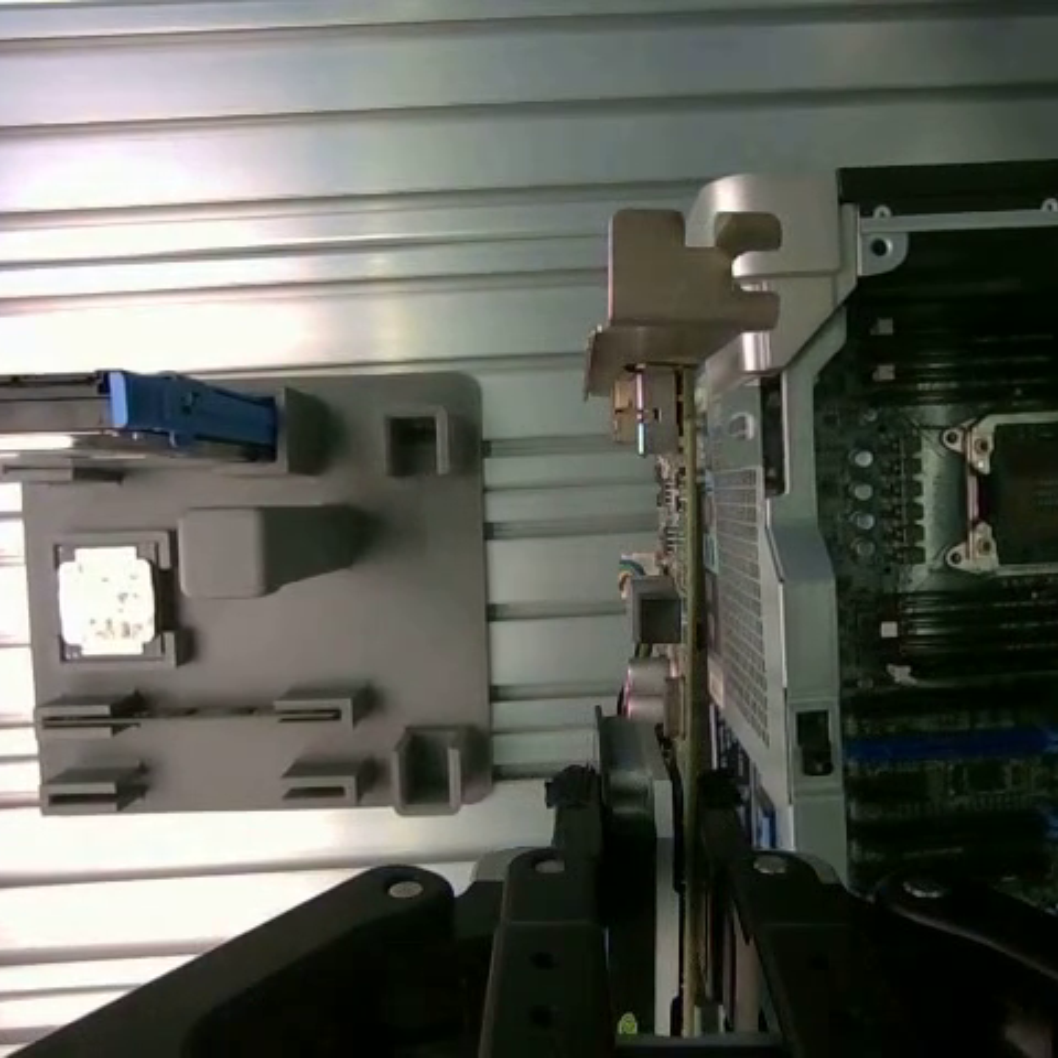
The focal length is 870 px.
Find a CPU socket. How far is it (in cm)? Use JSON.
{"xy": [1052, 490], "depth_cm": 40.4}
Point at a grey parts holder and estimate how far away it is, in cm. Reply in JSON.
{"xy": [258, 638], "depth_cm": 41.4}
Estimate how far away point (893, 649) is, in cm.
39.9
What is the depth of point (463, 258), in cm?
41.2
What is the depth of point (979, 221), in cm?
25.1
